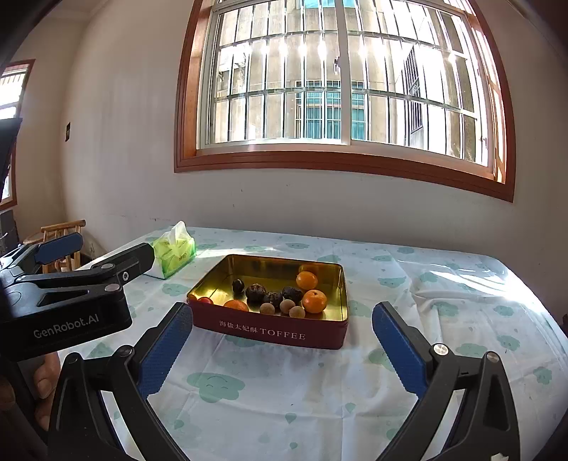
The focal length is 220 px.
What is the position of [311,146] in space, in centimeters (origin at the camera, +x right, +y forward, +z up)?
(11.2, 78.7, 36.7)

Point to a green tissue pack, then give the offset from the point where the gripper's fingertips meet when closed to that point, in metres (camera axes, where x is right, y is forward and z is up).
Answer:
[174, 250], offset (-0.251, 0.333, 0.016)

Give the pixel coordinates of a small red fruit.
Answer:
(205, 300)

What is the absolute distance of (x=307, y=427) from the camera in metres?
0.158

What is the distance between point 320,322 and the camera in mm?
256

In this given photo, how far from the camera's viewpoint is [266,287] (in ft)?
1.380

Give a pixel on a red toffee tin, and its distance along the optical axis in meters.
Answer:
[277, 331], 0.272 meters

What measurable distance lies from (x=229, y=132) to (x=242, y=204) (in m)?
0.461

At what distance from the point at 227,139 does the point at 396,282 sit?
1023mm

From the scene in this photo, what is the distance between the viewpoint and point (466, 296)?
0.339 m

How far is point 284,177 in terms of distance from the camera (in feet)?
2.591

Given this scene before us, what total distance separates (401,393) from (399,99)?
1.070m

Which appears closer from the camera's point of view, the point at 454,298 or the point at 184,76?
the point at 454,298

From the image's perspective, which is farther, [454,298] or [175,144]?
[175,144]

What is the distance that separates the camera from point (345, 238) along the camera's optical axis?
2.589 feet

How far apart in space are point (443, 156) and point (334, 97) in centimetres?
54.2

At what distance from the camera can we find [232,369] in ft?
0.766

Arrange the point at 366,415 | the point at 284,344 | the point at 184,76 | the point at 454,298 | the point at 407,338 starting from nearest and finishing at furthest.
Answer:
1. the point at 407,338
2. the point at 366,415
3. the point at 284,344
4. the point at 454,298
5. the point at 184,76

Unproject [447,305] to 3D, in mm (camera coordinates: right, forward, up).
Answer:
(328, 329, -128)

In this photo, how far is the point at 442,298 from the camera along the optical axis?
353 millimetres
